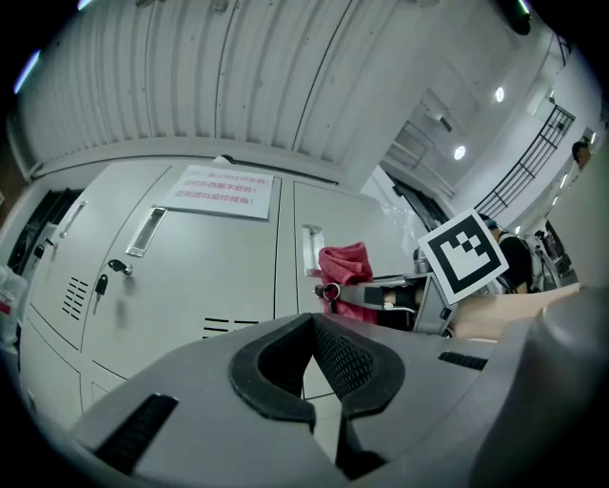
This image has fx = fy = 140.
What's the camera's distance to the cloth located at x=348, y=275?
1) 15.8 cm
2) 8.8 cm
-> 1)
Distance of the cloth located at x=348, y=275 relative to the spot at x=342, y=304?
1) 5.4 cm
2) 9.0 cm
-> 1)
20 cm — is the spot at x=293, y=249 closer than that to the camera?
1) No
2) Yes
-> 1)
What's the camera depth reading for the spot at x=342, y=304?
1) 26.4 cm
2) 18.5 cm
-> 2)
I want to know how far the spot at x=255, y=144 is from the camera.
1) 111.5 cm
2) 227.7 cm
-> 1)
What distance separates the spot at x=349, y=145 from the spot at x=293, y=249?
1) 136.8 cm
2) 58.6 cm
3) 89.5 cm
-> 1)
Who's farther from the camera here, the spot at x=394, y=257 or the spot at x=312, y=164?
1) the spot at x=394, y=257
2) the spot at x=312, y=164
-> 2)
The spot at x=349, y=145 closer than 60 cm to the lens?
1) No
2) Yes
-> 1)
